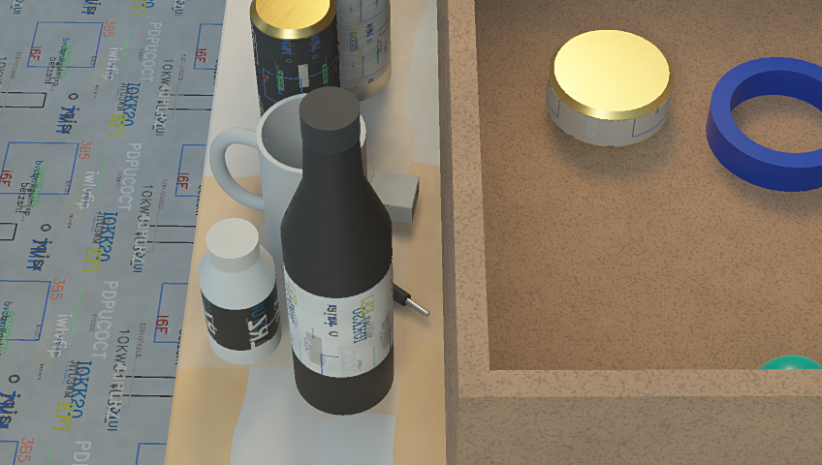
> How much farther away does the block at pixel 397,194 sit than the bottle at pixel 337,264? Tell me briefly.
My estimate is 19.7 cm.
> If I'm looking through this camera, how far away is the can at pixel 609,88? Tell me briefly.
I'd estimate 107.4 cm.
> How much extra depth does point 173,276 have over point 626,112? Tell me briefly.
by 112.2 cm
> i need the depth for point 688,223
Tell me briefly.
Looks like 104.6 cm.
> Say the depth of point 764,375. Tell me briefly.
Its depth is about 71.0 cm.
